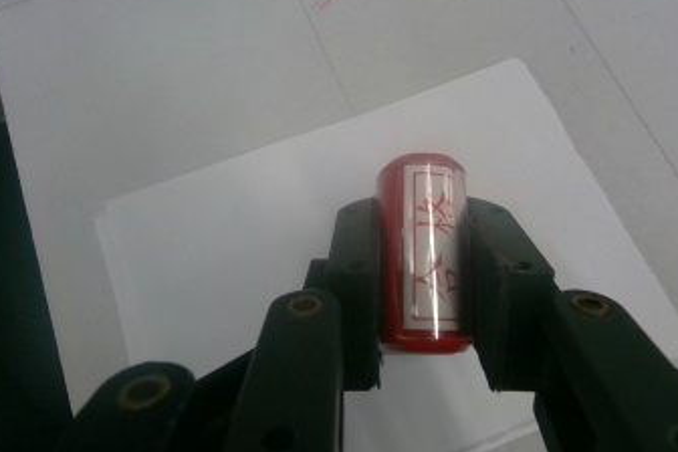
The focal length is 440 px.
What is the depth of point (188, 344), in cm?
12.5
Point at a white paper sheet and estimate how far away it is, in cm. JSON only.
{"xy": [212, 237], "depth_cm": 13.3}
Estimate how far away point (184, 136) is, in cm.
14.4
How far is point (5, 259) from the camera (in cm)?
19.5
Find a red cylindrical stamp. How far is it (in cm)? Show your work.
Location: (420, 180)
Edge pixels: (423, 154), (425, 351)
Size in pixels = √((425 − 423)² + (351 − 154)²) = 197 px
Physical size ≈ 4.2 cm
Distance = focal length × physical size / size in pixels = 440 × 4.2 / 197 = 9.4 cm
